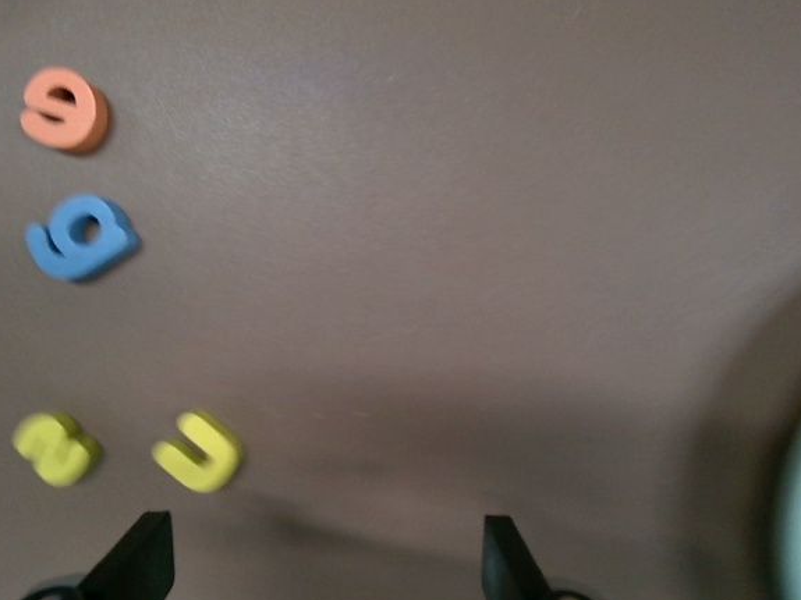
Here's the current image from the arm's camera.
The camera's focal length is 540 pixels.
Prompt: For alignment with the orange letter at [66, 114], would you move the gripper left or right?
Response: left

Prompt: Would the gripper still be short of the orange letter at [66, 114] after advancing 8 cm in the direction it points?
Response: no

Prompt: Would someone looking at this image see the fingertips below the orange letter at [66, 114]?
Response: yes

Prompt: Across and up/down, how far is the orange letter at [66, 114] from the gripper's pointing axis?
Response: left by 9.1 cm; up by 13.1 cm

